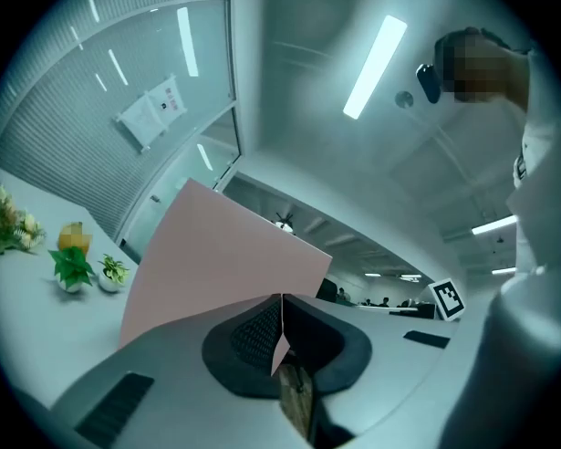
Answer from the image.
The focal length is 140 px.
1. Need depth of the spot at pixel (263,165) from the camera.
2.34 meters
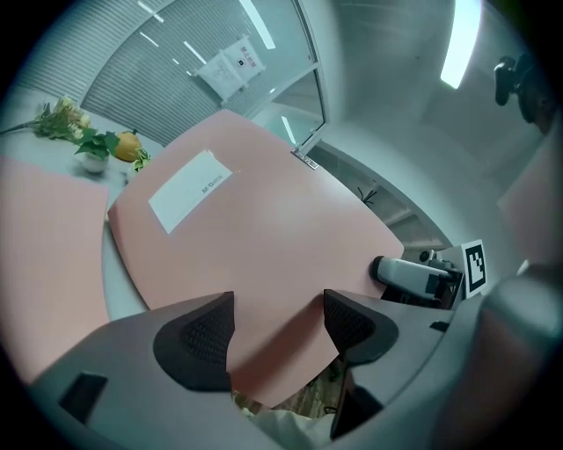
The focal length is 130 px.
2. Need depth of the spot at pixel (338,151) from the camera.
1.81 meters
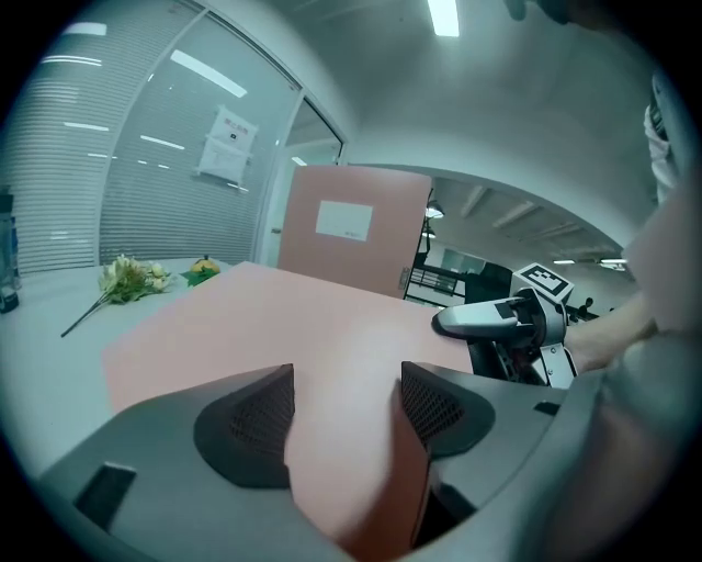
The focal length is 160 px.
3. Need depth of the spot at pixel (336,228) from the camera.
0.26 meters
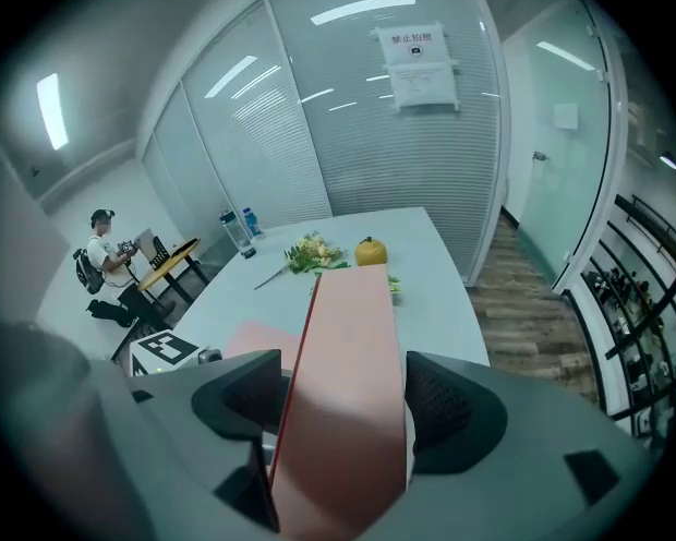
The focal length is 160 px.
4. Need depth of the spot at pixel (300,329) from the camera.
0.39 meters
